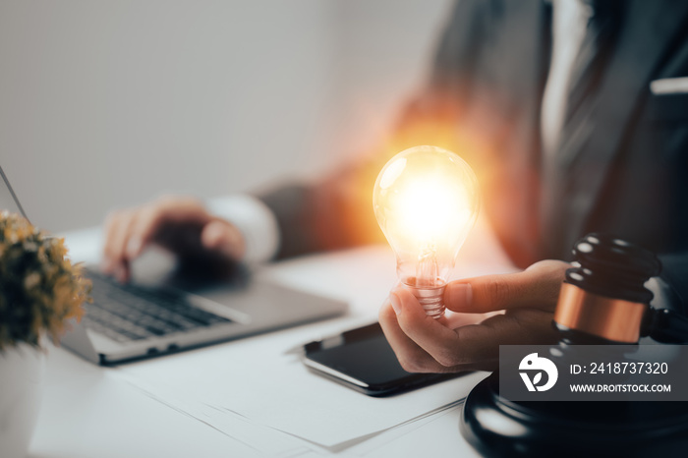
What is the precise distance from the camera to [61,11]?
1610 millimetres

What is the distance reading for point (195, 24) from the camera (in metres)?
1.93

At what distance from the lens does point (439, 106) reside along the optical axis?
141cm

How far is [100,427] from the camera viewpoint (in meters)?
0.41

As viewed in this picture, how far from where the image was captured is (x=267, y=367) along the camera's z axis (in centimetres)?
52

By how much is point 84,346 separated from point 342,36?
6.21 ft

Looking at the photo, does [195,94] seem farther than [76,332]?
Yes

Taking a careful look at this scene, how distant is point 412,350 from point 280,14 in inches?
76.6

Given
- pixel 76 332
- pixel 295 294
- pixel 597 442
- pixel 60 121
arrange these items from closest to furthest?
pixel 597 442
pixel 76 332
pixel 295 294
pixel 60 121

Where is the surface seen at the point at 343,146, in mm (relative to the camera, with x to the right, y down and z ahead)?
(-2, -320, 2328)

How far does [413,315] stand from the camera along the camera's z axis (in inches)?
15.3

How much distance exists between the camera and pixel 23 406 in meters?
0.34

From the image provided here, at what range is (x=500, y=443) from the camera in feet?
1.15

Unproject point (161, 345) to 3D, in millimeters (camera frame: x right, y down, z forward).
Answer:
(-168, 107, 551)

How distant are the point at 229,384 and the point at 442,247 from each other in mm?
204

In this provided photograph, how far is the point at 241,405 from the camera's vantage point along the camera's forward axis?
0.44 meters

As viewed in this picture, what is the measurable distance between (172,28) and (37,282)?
1732mm

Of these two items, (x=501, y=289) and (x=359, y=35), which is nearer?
(x=501, y=289)

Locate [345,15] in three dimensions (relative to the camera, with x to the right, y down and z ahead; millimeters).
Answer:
(5, -785, 2197)

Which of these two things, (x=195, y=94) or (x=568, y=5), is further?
(x=195, y=94)

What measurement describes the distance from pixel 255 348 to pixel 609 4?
2.54ft

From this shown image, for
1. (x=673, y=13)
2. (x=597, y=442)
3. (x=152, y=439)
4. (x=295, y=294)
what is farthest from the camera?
(x=673, y=13)

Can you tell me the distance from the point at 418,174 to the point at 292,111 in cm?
188
